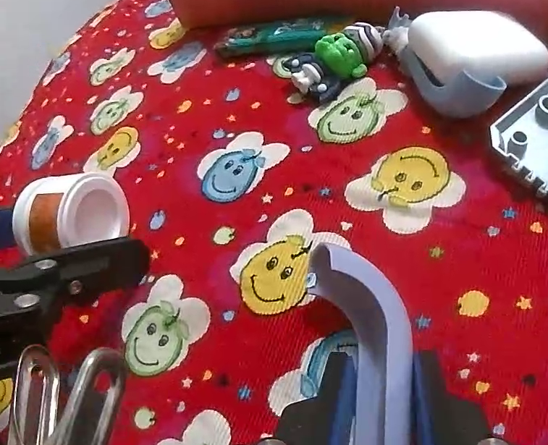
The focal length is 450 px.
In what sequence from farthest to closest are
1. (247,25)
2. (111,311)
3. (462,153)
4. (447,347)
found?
1. (247,25)
2. (111,311)
3. (462,153)
4. (447,347)

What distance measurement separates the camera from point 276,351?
134mm

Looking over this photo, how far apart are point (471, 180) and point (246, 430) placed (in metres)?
0.110

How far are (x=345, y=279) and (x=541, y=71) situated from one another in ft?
0.389

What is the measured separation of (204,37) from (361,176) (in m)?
0.166

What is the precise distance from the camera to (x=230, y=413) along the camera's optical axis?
0.128 metres

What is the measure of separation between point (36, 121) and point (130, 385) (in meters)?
0.240

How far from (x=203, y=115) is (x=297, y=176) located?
74 millimetres

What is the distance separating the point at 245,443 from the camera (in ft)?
0.393

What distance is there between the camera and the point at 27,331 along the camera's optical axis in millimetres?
108

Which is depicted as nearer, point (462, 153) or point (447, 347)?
point (447, 347)

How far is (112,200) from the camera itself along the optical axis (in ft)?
0.595

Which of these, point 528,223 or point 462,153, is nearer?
point 528,223

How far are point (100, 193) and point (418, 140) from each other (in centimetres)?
12.9

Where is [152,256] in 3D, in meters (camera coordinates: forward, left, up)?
(0.178, 0.050, -0.013)

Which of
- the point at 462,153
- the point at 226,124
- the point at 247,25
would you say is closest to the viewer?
the point at 462,153

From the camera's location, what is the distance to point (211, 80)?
0.233m

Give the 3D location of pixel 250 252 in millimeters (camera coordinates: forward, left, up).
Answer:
(159, 9, -10)

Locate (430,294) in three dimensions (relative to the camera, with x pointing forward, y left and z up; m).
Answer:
(0.126, -0.046, -0.021)

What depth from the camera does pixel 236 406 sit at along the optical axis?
0.128 meters

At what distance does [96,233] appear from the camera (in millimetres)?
177

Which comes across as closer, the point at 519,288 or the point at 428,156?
the point at 519,288

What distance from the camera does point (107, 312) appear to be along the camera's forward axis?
6.73 inches
